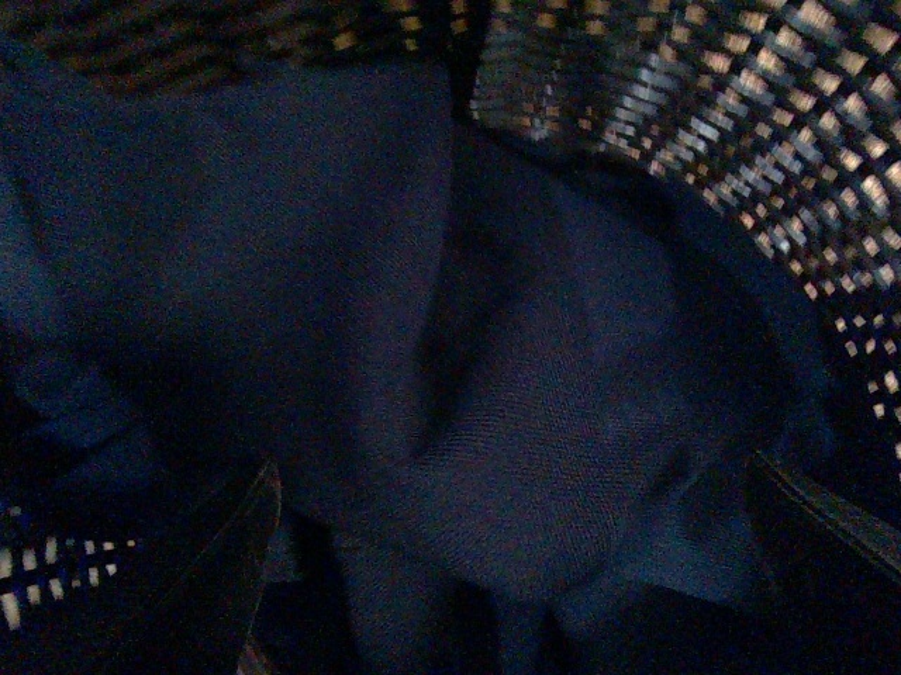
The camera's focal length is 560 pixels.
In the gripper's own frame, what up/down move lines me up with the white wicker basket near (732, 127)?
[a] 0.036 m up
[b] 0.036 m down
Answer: a
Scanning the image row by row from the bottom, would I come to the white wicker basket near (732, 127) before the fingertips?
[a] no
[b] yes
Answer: a
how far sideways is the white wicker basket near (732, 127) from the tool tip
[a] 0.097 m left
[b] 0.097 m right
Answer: b
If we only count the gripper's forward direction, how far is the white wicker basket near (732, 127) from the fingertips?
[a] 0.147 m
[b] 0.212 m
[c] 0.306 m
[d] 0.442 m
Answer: a
